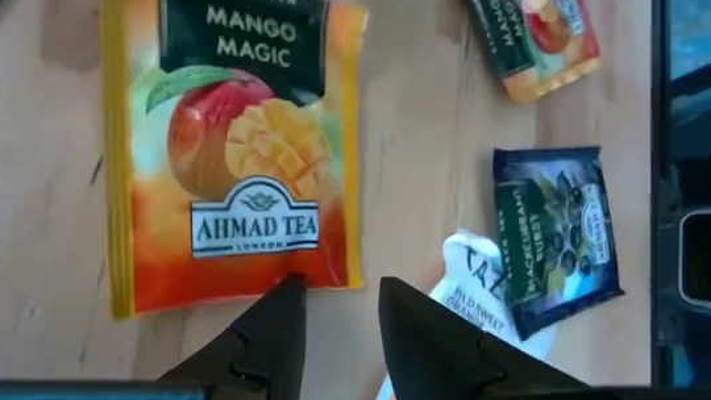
Holding the dark packet at (552, 205) still, which way must the gripper be shifted, right or left as the camera sees it, to end up at the dark packet at (552, 205)? right
Looking from the camera, on which side of the orange mango tea packet at (231, 54) would you find the dark packet at (552, 205), right or left? right
Placing a thin print of this photo face up on a lightbox and looking down, which side would the orange mango tea packet at (231, 54) appear on: left or right? left
If a background remover erased everything farther away than the nearer of the dark packet at (552, 205) and the orange mango tea packet at (231, 54), would the dark packet at (552, 205) survive? no
